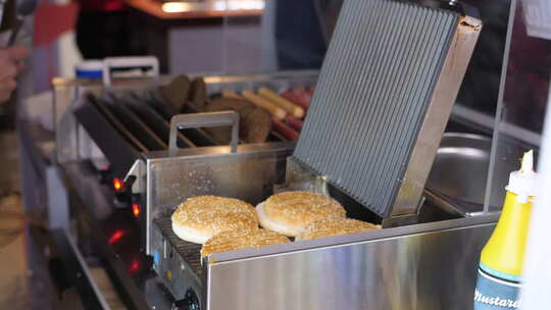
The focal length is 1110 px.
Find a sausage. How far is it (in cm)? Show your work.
Location: (282, 102)
Endpoints: (259, 89), (303, 115)
Apparent span = √((303 − 259)² + (115 − 89)²) = 51 px
Physical span ≈ 9.4 cm
Depth = focal length × physical span ÷ apparent span = 1110 × 9.4 ÷ 51 = 204.6 cm
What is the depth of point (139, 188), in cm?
162.0
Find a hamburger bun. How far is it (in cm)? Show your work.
Location: (296, 211)
Endpoints: (258, 216), (342, 206)
Apparent span = √((342 − 258)² + (216 − 206)²) = 85 px
Physical span ≈ 11.9 cm
Depth = focal length × physical span ÷ apparent span = 1110 × 11.9 ÷ 85 = 155.4 cm
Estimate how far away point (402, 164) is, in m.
1.46
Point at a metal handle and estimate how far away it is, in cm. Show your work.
Location: (204, 123)
Endpoints: (170, 127), (238, 123)
Apparent span = √((238 − 170)² + (127 − 123)²) = 68 px
Physical span ≈ 9.8 cm
Depth = focal length × physical span ÷ apparent span = 1110 × 9.8 ÷ 68 = 160.0 cm
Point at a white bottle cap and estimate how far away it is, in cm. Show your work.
Location: (523, 178)
Endpoints: (519, 201), (530, 150)
Apparent span = √((530 − 519)² + (201 − 150)²) = 52 px
Physical span ≈ 6.0 cm
Depth = focal length × physical span ÷ apparent span = 1110 × 6.0 ÷ 52 = 128.1 cm
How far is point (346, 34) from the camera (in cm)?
162.0
